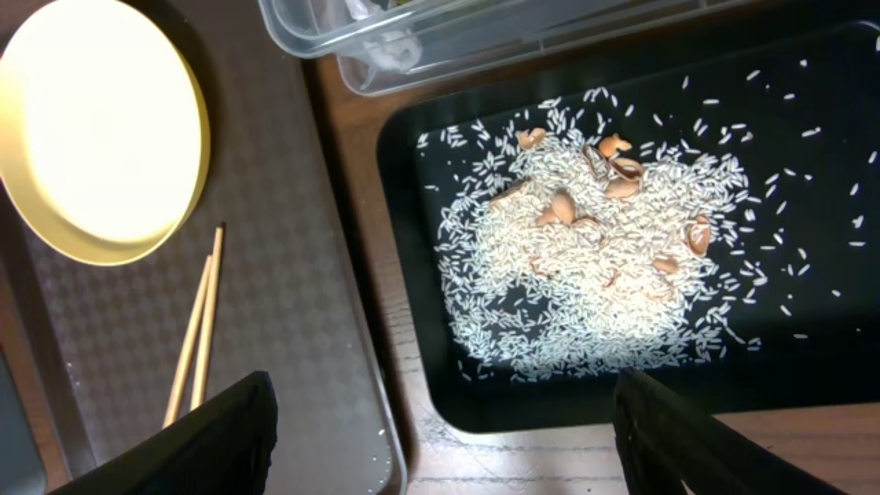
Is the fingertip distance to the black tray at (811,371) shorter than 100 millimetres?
No.
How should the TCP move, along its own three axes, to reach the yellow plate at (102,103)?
248 millimetres to the left, 31 millimetres up, 267 millimetres forward.
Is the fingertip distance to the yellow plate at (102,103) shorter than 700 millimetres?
Yes.
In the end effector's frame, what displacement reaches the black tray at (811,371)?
198 millimetres to the right, 86 millimetres down, 114 millimetres forward.
